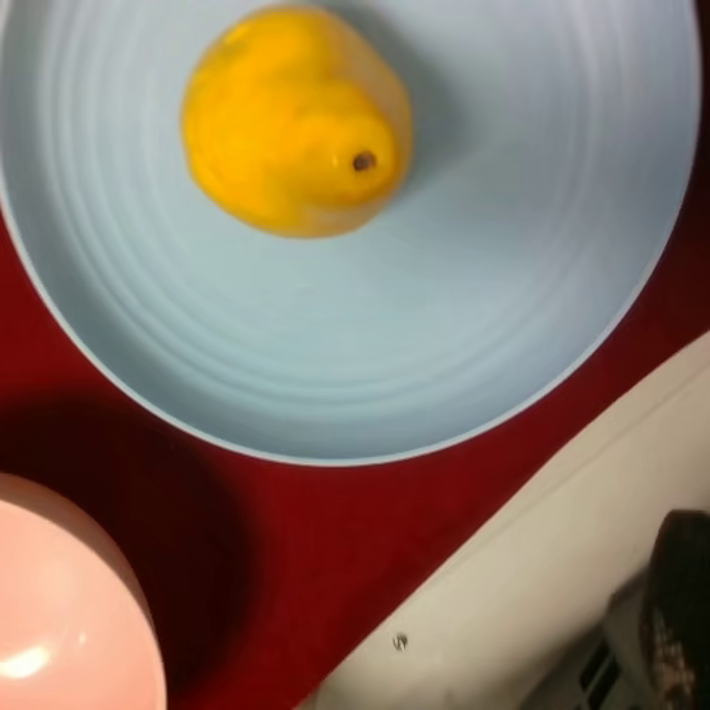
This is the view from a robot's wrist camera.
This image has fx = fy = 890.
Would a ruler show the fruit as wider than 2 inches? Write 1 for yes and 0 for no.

1

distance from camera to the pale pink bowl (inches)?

14.0

